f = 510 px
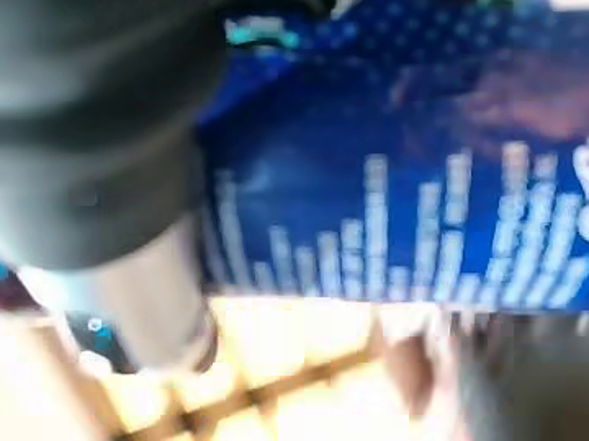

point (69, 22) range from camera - 51 mm
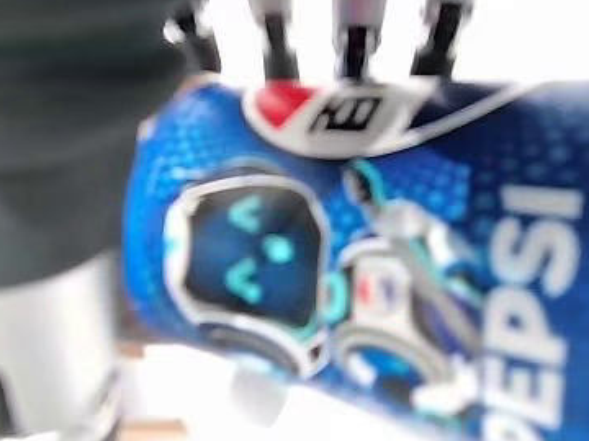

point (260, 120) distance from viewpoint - 99 mm
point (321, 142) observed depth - 92 mm
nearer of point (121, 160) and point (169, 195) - point (121, 160)
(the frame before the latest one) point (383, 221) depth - 86 mm
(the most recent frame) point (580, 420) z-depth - 74 mm
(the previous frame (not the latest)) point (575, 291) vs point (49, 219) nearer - point (49, 219)
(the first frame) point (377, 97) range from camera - 80 mm
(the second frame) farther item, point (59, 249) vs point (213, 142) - point (213, 142)
